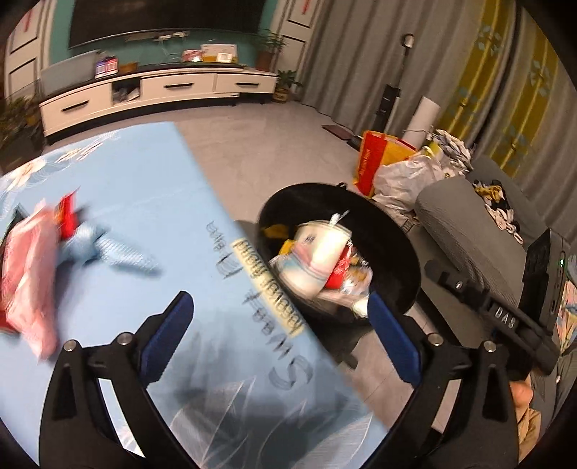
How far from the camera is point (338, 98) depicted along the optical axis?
1.941 meters

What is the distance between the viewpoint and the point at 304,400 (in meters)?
0.136

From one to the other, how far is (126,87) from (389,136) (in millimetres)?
1833

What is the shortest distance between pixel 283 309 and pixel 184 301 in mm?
107

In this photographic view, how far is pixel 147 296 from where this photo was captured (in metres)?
0.162

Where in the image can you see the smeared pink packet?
(27, 274)

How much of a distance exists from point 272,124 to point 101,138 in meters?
1.442

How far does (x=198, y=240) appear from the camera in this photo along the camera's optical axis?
21.5 cm

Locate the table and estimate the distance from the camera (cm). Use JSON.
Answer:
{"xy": [151, 187], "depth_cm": 24.8}

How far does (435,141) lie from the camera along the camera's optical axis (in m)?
0.918

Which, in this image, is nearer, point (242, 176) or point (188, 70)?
point (242, 176)

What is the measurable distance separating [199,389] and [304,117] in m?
2.178

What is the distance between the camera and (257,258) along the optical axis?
8.52 inches

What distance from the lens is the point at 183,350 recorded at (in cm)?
14.2

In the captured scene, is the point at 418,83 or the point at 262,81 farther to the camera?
the point at 262,81

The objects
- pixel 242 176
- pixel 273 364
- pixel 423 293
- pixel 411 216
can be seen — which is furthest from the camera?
pixel 242 176

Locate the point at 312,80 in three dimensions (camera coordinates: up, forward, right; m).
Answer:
(1.703, 2.049, 0.364)

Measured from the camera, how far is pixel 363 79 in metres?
1.610

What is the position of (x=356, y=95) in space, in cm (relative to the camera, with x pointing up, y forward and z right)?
(131.2, 175.1, 73.8)
